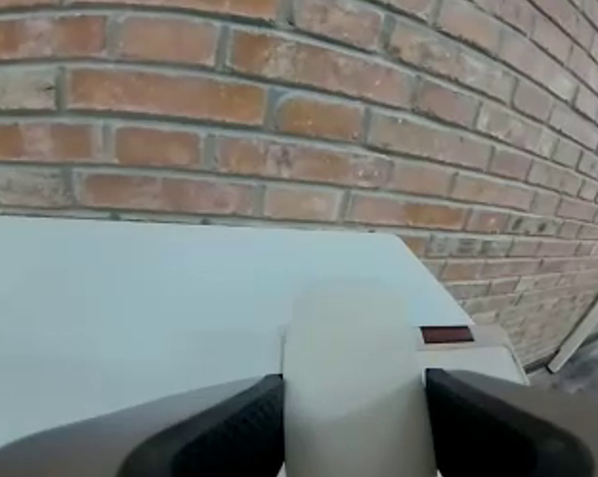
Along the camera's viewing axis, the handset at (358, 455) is 7.2cm out.
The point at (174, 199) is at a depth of 35.3cm.
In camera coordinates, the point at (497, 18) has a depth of 28.7cm.
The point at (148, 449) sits 4.6cm from the camera.
